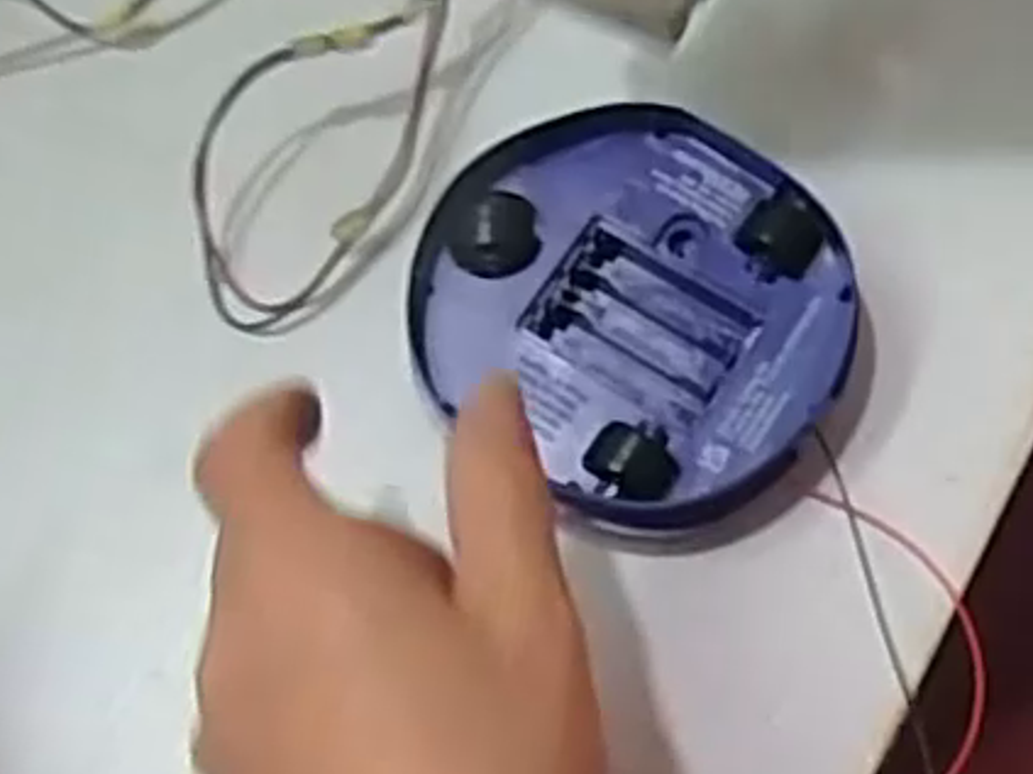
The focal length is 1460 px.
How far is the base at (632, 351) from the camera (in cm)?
37.6
